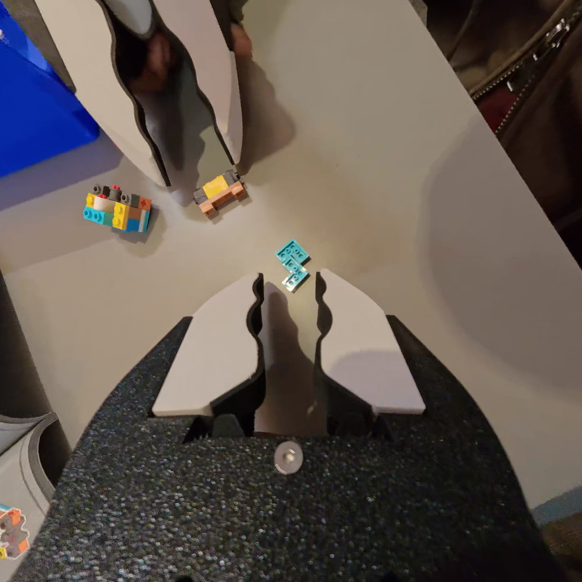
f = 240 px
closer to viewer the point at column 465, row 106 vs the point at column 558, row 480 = point at column 558, row 480
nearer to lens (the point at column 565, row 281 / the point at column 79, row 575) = point at column 79, row 575
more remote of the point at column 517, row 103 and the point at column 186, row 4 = point at column 517, row 103
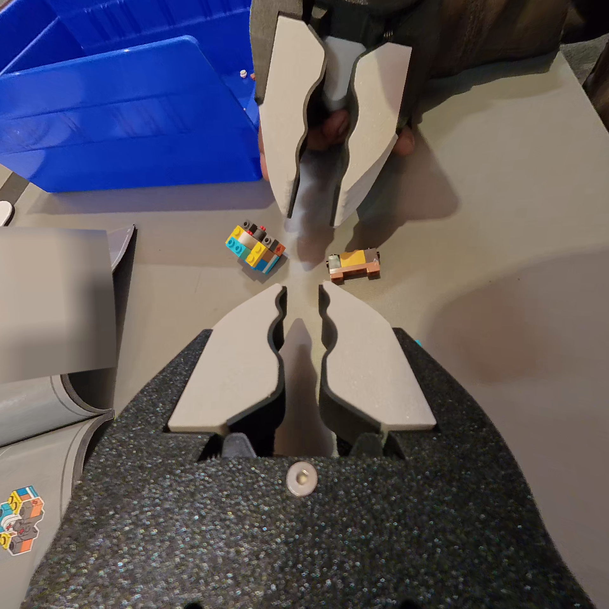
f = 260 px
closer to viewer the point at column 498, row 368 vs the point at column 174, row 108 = point at column 498, row 368
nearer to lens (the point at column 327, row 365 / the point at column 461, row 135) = point at column 327, row 365
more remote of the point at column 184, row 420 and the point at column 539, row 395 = point at column 539, row 395
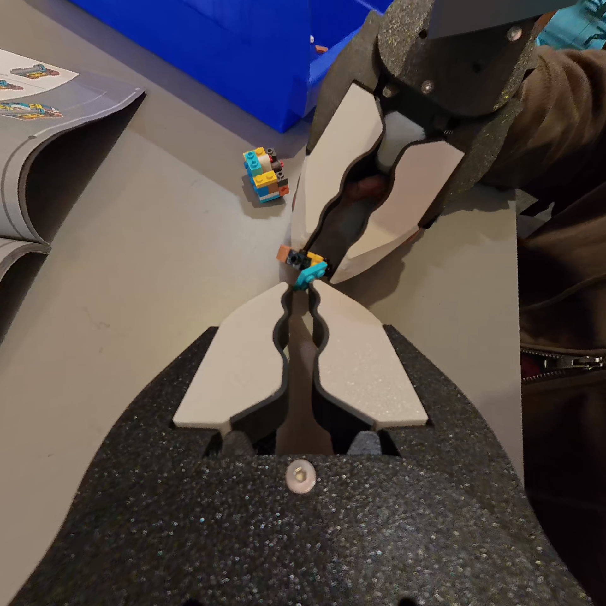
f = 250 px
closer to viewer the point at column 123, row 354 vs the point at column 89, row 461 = point at column 89, row 461
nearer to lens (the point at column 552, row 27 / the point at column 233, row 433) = point at column 233, row 433
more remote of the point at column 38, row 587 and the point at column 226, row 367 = point at column 226, row 367
